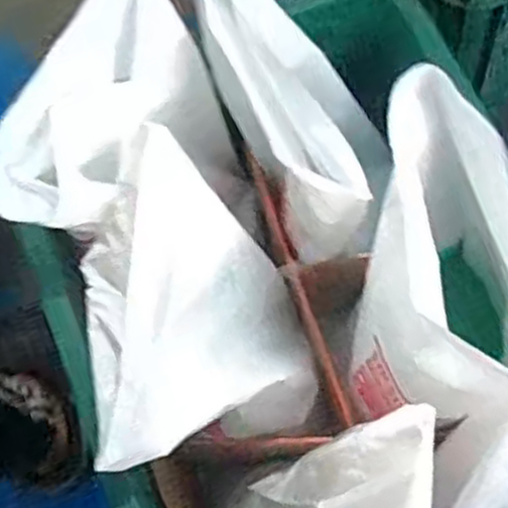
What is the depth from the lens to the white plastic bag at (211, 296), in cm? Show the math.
Edges: (143, 122), (167, 454)
Actual size across the view ≈ 25.2 cm
Apparent size = √((167 − 143)² + (454 − 122)²) = 333 px
Focal length ≈ 760 px
Distance from the camera = focal length × actual size ÷ apparent size = 760 × 25.2 ÷ 333 = 57.5 cm
